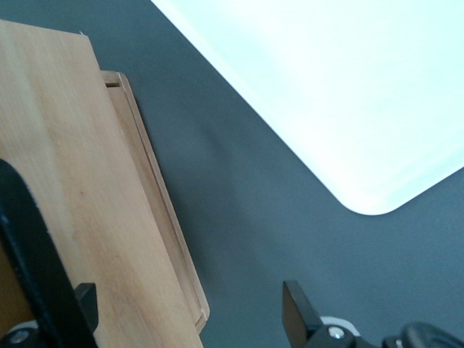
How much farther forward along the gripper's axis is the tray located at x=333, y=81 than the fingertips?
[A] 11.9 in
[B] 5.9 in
B
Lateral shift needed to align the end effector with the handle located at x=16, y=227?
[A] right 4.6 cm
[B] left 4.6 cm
B
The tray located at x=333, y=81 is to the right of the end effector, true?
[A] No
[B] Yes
B
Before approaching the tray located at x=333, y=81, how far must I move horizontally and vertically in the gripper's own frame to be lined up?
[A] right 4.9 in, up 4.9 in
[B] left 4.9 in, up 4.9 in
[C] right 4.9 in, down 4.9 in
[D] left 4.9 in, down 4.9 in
A
